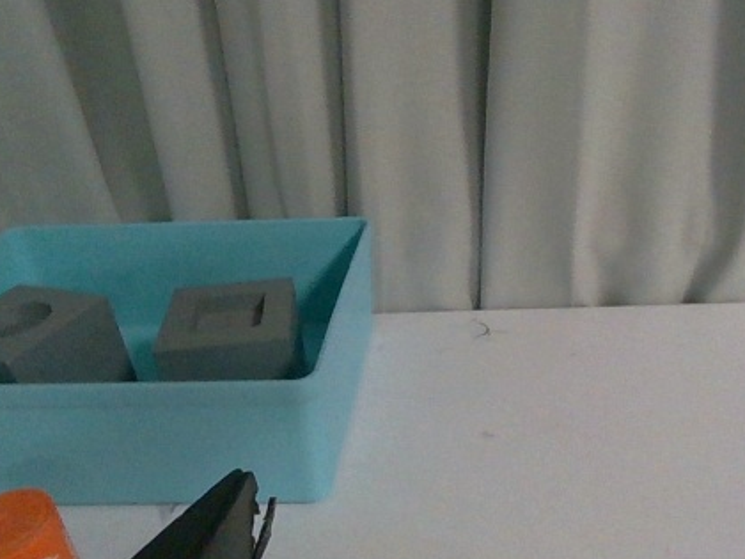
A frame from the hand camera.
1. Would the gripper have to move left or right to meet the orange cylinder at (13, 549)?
left
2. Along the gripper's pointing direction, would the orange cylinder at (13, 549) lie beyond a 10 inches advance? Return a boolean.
false
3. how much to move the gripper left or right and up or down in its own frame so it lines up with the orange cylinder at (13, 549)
8.7 inches to the left, 7.6 inches down
